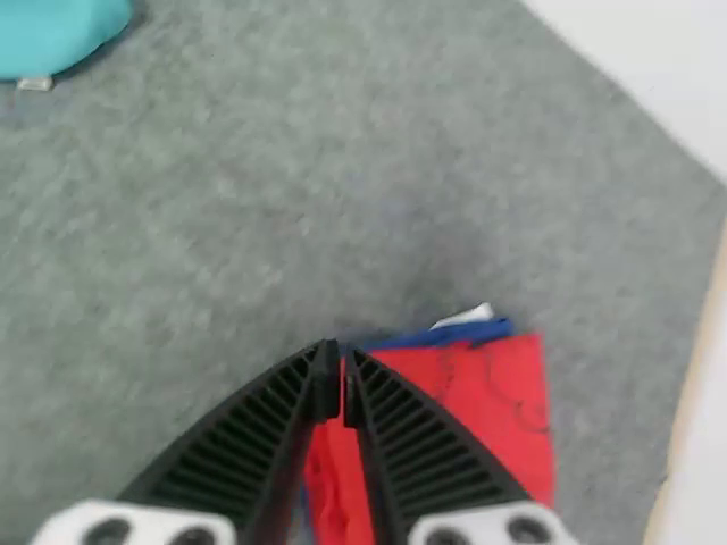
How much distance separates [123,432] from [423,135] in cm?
27.2

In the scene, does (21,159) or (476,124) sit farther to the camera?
(476,124)

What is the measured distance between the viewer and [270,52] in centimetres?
33.0

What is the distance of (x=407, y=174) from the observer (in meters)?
0.367

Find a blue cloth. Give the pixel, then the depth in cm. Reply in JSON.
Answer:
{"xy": [471, 332], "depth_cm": 35.0}

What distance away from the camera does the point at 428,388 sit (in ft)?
1.010

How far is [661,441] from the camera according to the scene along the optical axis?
1.523ft

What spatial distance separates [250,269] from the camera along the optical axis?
314 mm

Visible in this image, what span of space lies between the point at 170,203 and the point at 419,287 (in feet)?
0.567

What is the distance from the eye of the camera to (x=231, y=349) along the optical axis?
12.13 inches

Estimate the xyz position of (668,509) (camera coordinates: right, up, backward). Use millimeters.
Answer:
(267, -215, -465)

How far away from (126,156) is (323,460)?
0.201 metres

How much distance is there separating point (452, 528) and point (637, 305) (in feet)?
1.470

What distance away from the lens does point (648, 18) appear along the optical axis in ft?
1.322

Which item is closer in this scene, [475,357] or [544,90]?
[475,357]

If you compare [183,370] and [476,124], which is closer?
[183,370]

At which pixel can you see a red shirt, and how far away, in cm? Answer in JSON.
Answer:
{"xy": [477, 397], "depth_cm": 32.2}

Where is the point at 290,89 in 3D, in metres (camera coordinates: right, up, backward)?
(-0.055, 0.120, -0.333)

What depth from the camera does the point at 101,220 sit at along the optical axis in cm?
28.2
